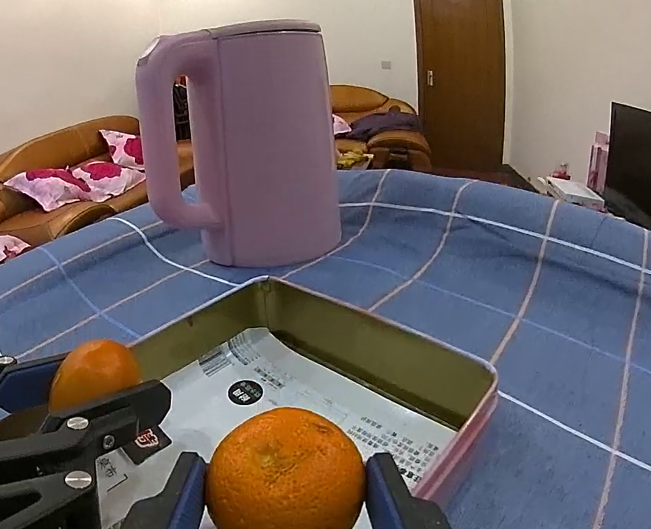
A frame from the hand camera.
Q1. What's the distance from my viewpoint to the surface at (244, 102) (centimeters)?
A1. In camera coordinates, the surface at (244, 102) has a depth of 32cm.

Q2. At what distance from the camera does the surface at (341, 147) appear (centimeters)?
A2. From the lens, the surface at (341, 147) is about 304cm away.

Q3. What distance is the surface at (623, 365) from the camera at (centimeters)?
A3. From the lens, the surface at (623, 365) is about 23cm away.

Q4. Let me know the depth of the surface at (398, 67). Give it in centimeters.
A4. From the lens, the surface at (398, 67) is about 385cm away.

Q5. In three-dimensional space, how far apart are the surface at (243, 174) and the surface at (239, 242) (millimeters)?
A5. The actual distance between the surface at (243, 174) and the surface at (239, 242) is close to 61mm.

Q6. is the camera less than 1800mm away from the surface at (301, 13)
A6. no

